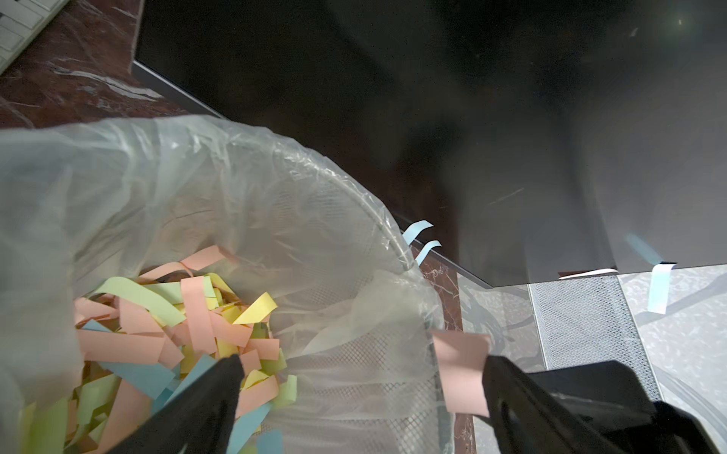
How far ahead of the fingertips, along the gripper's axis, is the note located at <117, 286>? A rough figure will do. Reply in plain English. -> 9 cm.
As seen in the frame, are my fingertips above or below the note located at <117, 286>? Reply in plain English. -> In the frame, the fingertips are below the note located at <117, 286>.
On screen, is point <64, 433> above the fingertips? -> No.
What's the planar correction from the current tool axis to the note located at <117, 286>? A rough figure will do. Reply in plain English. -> Go 19 cm to the left and 4 cm down.
